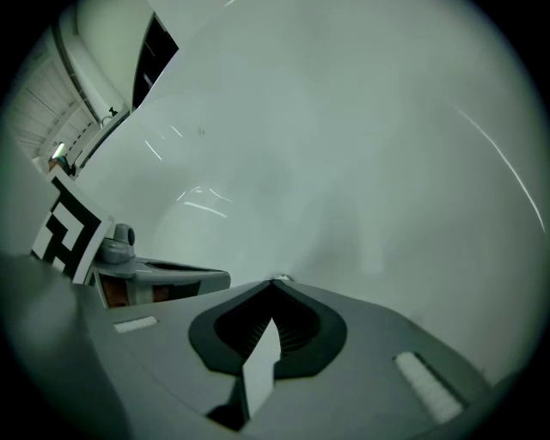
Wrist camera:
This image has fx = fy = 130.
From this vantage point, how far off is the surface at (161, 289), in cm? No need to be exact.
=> 7 cm
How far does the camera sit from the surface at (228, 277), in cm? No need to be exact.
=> 14 cm
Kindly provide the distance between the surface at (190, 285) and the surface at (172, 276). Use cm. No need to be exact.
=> 2 cm
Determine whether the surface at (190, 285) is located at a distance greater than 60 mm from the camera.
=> yep
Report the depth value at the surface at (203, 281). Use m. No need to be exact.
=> 0.11 m
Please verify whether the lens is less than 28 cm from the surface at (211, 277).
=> yep
